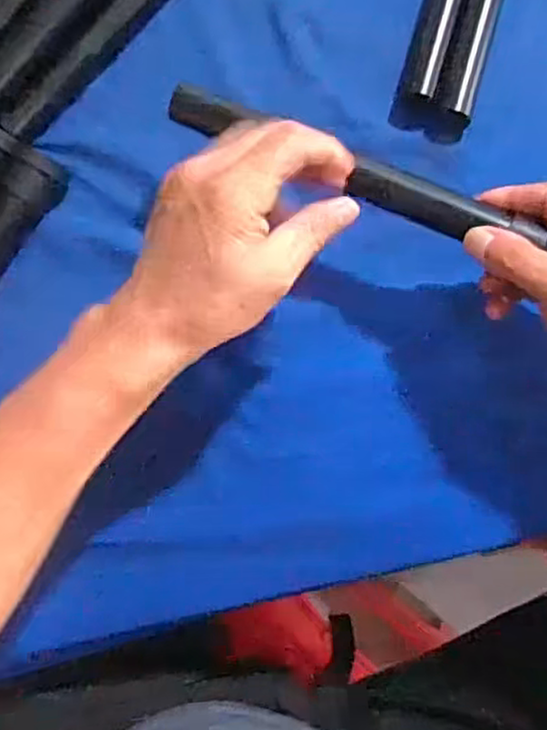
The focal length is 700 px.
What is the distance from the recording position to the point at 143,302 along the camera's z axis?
0.342m

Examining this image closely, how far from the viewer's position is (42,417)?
1.119 feet

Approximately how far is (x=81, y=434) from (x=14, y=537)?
6.0 centimetres

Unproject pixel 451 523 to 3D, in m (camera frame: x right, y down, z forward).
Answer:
(0.117, 0.103, 0.447)

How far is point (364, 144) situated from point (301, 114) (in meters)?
0.049

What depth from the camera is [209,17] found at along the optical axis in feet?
1.660

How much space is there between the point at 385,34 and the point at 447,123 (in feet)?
0.280

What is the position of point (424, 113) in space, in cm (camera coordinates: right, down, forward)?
(10.4, -17.0, 46.7)

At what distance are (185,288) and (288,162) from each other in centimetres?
7.6

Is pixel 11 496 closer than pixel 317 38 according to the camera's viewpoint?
Yes

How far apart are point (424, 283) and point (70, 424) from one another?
261mm

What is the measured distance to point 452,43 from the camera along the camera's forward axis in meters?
0.463

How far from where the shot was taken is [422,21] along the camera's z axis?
0.476 meters

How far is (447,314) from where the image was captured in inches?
18.95

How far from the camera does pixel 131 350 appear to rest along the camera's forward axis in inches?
13.49

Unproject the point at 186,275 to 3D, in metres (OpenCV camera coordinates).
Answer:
(-0.039, -0.042, 0.335)

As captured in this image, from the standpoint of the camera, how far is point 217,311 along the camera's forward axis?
33.8cm

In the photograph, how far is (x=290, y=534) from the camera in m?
0.473

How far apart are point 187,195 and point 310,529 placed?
0.246 meters
